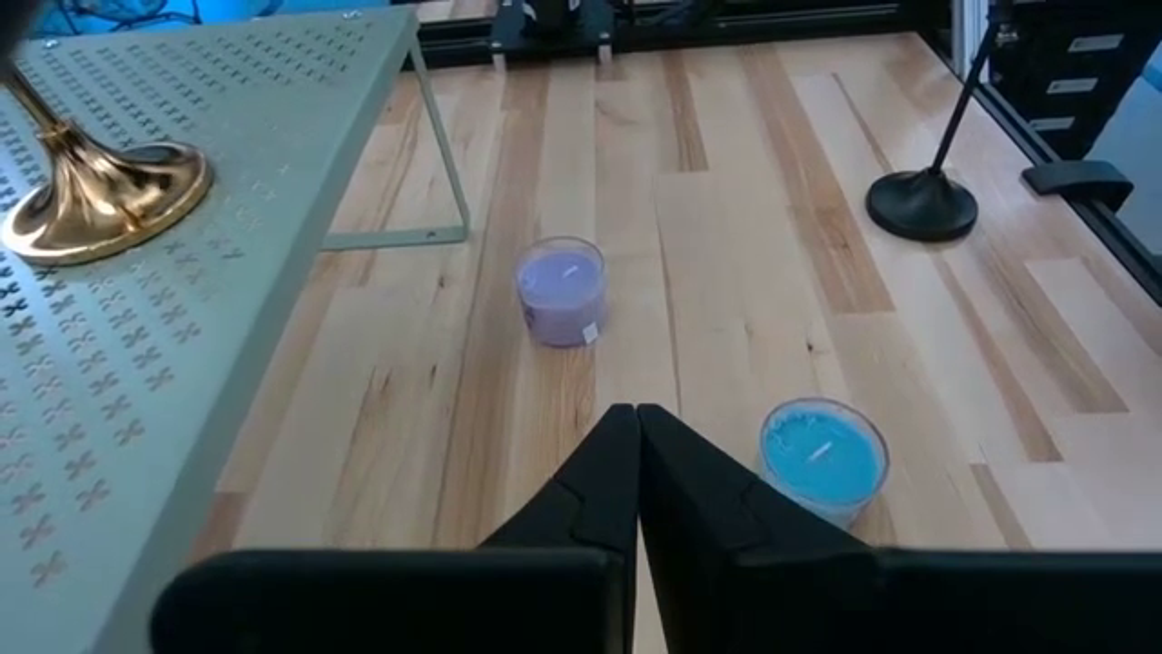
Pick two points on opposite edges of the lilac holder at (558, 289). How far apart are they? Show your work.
Physical size: about 5.2 cm
Opposite edges: (518, 292), (607, 292)
Apparent size = 607 - 518 = 89 px
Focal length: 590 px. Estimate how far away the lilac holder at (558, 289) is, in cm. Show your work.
Depth = focal length * physical size / apparent size = 590 * 5.2 / 89 = 34.5 cm
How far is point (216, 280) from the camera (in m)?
0.180
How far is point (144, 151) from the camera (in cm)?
23.1
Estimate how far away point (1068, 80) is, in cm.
61.7
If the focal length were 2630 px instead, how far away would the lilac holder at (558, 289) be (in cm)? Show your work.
Depth = focal length * physical size / apparent size = 2630 * 5.2 / 89 = 153.7 cm
